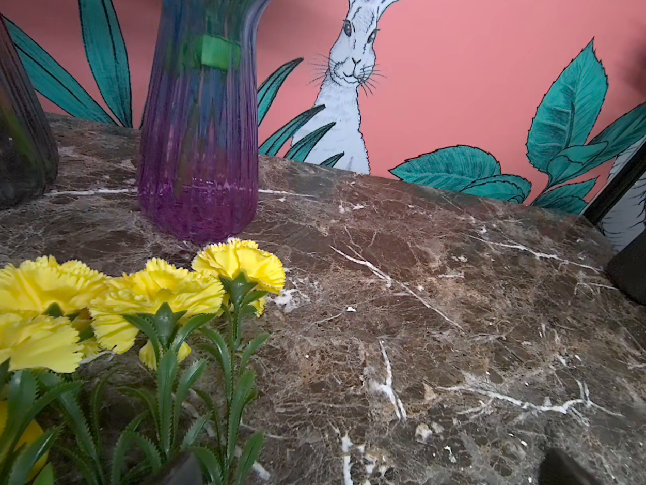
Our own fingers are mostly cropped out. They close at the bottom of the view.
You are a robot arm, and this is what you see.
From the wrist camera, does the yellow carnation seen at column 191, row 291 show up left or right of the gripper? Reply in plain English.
My answer: left.
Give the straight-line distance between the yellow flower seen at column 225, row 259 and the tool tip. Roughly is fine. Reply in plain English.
About 20 centimeters.
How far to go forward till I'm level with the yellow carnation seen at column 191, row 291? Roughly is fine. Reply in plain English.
13 centimeters ahead.
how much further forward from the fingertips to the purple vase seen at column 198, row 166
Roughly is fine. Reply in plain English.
Still 23 centimeters.
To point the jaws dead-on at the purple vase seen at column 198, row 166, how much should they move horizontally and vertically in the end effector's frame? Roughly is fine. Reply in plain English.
The in-plane displacement from the gripper axis to the purple vase seen at column 198, row 166 amounts to 14 centimeters to the left and 3 centimeters up.
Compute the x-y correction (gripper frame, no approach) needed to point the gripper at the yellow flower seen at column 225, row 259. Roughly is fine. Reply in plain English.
You'd move 10 centimeters to the left and 2 centimeters down.
